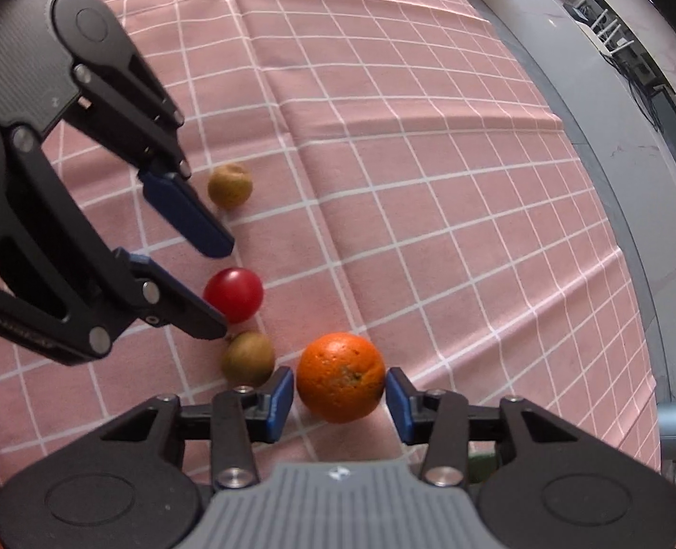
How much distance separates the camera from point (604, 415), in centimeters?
Maybe 24.5 cm.

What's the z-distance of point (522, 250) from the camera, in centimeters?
Somewhere near 25.2 cm.

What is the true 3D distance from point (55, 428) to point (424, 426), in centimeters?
About 17.7 cm.

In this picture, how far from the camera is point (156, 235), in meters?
The camera is 0.171 m from point (156, 235).

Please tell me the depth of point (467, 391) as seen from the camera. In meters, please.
I'd estimate 0.203 m.

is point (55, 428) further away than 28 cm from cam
no

